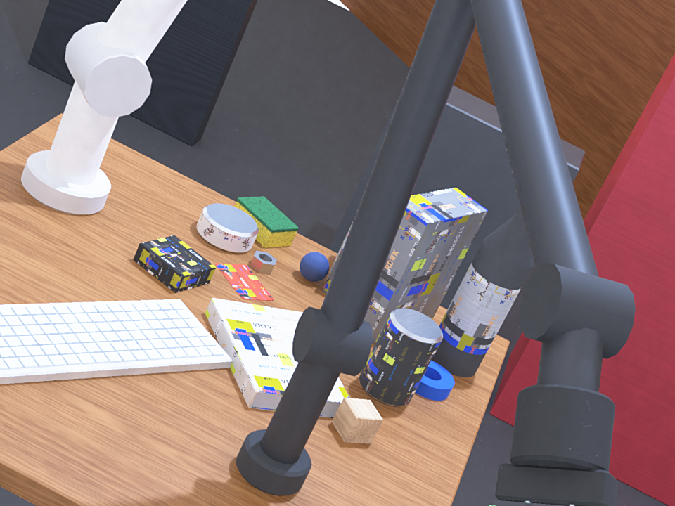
distance from the box at (174, 263) to the nut at (263, 262) (centimetres) ... 17
est. distance the book at (261, 351) to the ball at (314, 266) (centimetres) ... 28
the box at (174, 263) camera depth (centimetres) ... 197
the nut at (263, 262) depth value (centimetres) ... 211
estimated depth of the book at (261, 351) (centimetres) ... 188
pixel (239, 225) vs pixel (318, 414) nearer ... pixel (318, 414)
